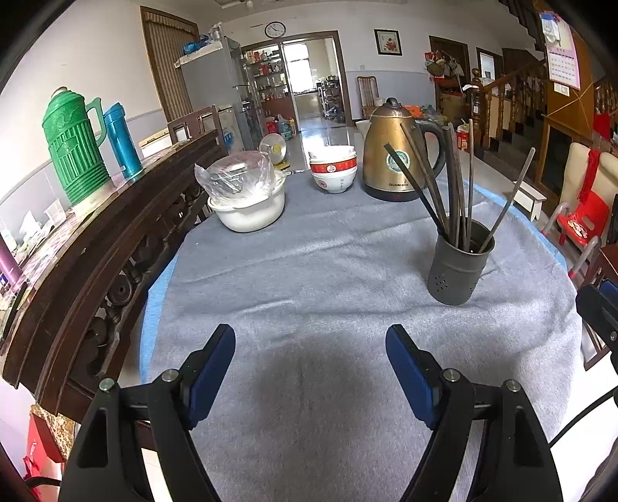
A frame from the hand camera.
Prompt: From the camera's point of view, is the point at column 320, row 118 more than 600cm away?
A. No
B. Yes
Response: A. No

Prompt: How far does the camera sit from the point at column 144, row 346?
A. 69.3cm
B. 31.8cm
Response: B. 31.8cm

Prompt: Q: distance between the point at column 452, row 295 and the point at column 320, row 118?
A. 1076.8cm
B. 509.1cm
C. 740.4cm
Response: B. 509.1cm

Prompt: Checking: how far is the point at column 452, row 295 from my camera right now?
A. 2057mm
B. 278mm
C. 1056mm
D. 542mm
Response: B. 278mm

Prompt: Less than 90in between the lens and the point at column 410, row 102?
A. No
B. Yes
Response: A. No

